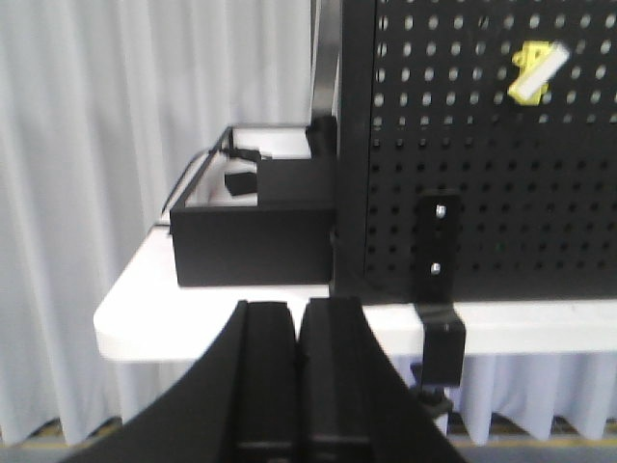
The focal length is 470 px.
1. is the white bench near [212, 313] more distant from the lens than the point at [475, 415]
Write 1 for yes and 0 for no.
0
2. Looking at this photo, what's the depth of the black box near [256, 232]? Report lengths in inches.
15.0 inches, roughly.
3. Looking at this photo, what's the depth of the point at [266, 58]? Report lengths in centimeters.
101.8 centimeters from the camera.
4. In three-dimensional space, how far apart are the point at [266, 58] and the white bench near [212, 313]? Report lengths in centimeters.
The distance is about 76.7 centimeters.
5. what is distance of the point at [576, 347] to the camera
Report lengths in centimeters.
Estimated at 35.5 centimeters.
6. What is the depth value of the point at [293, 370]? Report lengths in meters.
I'd estimate 0.088 meters.
